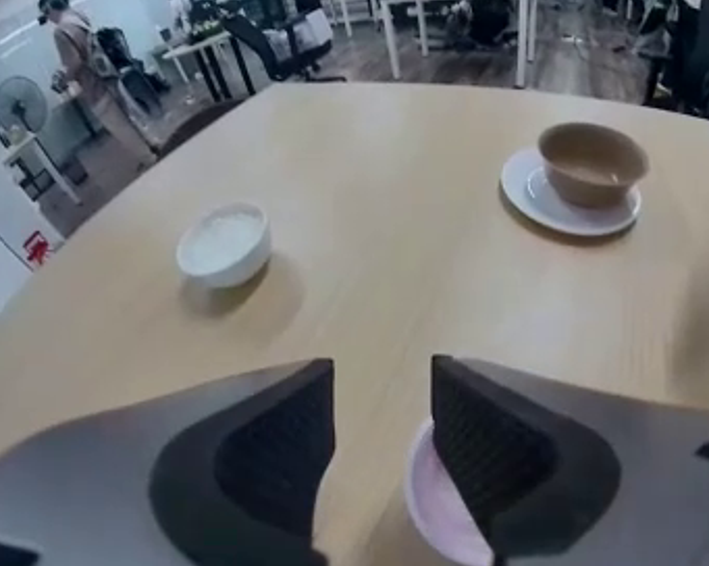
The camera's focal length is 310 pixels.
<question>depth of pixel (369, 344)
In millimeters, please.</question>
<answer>Estimated at 263 millimeters.</answer>
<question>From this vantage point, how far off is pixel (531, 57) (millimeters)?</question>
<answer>That's 2202 millimeters.</answer>
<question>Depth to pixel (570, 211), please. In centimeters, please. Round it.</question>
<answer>27 centimeters from the camera.</answer>
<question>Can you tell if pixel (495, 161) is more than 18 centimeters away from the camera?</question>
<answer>yes</answer>
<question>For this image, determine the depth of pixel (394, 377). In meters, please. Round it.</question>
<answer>0.24 meters.</answer>
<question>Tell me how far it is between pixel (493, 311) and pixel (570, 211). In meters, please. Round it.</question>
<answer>It's about 0.14 meters.</answer>
